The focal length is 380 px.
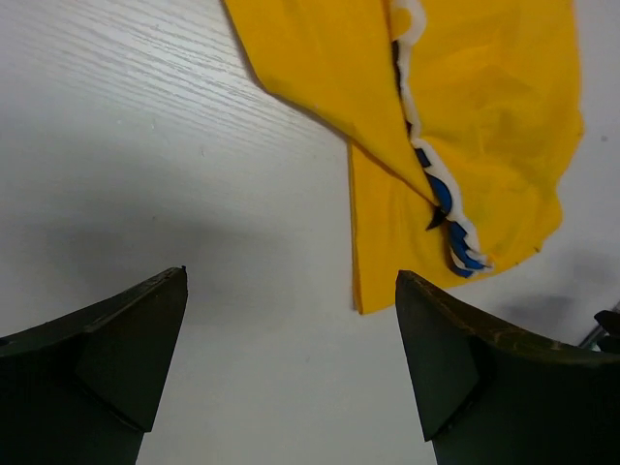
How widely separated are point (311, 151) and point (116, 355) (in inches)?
7.98

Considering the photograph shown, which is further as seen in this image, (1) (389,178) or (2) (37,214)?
(1) (389,178)

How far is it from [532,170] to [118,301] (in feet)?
1.107

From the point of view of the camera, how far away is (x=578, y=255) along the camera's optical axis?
43.0cm

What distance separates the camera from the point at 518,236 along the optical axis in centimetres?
34.4

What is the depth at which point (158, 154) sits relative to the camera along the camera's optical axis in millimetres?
233

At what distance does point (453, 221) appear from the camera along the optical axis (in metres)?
0.310

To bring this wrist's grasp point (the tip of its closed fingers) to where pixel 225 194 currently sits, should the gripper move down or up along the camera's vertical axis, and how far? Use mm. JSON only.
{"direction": "up", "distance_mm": 45}

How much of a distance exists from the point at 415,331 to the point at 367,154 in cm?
18.7

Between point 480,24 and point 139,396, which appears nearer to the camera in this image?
point 139,396

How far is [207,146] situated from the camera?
24.2 cm

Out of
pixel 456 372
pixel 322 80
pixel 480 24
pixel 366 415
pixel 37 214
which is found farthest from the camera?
pixel 366 415

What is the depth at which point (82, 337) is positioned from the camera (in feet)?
0.268

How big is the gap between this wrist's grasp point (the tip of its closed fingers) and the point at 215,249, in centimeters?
12.7

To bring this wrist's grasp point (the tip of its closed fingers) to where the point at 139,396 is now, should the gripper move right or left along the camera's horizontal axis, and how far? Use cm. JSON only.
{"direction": "left", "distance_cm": 4.2}

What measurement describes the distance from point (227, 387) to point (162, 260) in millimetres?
121

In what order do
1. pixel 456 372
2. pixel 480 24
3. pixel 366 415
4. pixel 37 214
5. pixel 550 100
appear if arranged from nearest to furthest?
pixel 456 372, pixel 37 214, pixel 480 24, pixel 550 100, pixel 366 415

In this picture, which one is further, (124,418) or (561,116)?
(561,116)

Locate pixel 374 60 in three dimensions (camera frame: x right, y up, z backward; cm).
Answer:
(5.0, 12.2, -26.3)

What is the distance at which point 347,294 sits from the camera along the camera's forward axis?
0.318 metres

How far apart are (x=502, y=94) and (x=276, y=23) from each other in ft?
0.566

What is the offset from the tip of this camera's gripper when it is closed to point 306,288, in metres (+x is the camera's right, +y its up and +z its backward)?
(0.008, -0.024, -0.152)

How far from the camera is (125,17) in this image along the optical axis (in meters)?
0.206

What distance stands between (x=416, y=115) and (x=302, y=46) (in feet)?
0.310

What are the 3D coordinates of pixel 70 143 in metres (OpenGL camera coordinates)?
(-0.132, 0.052, -0.213)

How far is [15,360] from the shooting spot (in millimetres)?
63

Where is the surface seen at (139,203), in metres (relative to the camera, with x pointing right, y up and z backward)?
(-0.102, 0.020, -0.237)
